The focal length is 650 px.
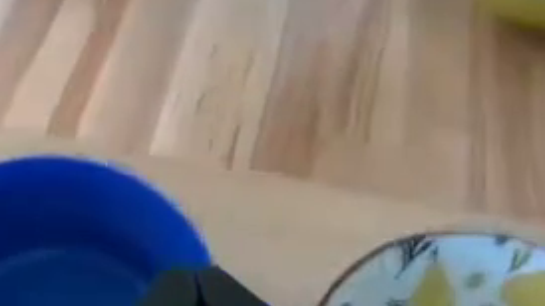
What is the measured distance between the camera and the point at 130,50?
0.385 metres

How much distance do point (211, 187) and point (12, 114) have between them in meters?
0.128

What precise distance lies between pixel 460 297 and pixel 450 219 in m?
0.112

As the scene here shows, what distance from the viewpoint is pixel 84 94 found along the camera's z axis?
36.0 centimetres

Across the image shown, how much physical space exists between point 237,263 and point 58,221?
89 millimetres

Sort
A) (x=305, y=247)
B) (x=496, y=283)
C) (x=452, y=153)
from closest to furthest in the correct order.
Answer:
(x=496, y=283) → (x=305, y=247) → (x=452, y=153)

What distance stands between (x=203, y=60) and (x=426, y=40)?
0.448 feet

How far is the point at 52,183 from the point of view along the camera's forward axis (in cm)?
21.3

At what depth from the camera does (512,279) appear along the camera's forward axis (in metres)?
0.206

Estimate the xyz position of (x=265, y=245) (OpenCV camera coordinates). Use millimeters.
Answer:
(-4, 42, 293)

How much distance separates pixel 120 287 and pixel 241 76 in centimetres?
17.9

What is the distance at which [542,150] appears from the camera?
37.4 cm

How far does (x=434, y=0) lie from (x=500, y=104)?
9.2cm

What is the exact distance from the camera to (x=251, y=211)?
0.303 meters

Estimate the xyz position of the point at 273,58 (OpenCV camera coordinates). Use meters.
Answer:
(-0.001, -0.056, 0.395)

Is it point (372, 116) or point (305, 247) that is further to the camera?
point (372, 116)

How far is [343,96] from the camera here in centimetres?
38.2

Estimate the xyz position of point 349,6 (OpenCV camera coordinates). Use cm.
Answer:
(4.6, -9.3, 43.4)

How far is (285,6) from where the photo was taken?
0.427 metres

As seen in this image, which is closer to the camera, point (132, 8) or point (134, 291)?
point (134, 291)

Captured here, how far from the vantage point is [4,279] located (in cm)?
22.8

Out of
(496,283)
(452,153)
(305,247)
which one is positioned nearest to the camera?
(496,283)

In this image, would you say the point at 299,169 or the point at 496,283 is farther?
the point at 299,169
